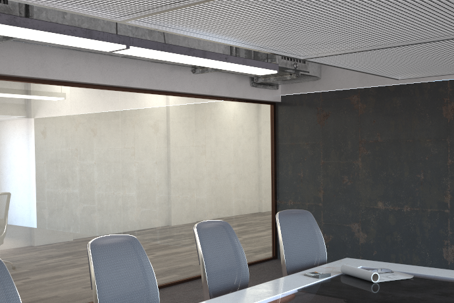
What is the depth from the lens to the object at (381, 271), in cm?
436.0
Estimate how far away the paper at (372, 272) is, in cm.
428.5
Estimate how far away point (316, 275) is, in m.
4.287
